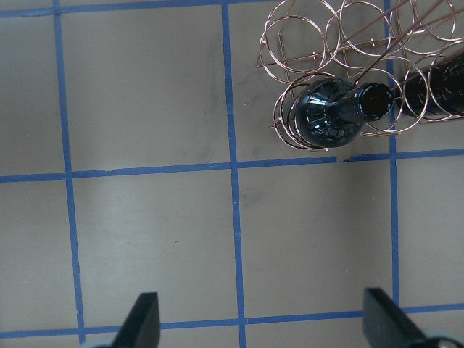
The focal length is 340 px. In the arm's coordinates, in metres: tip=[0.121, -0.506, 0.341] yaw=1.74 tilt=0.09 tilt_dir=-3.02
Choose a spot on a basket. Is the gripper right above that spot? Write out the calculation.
Basket: pixel (312, 43)
Where the gripper would land: (241, 211)
Offset right in the image ≈ 0.108 m
Offset up in the image ≈ 0.244 m
Image right, in the arm's axes = (cos(yaw), sin(yaw)) = (cos(1.74), sin(1.74)) = (-0.168, 0.986)
Image up, in the arm's axes = (-sin(yaw), cos(yaw)) = (-0.986, -0.168)
Move = offset right × image right + offset up × image up = 0.108 × (-0.168, 0.986) + 0.244 × (-0.986, -0.168) = (-0.259, 0.065) m
Target = tip + move = (0.121, -0.506) + (-0.259, 0.065) = (-0.138, -0.441) m
Distance to move = √((-0.259)² + 0.065²) = 0.267 m
Lined up (within 0.02 m)? 0.267 ≥ 0.02, so no
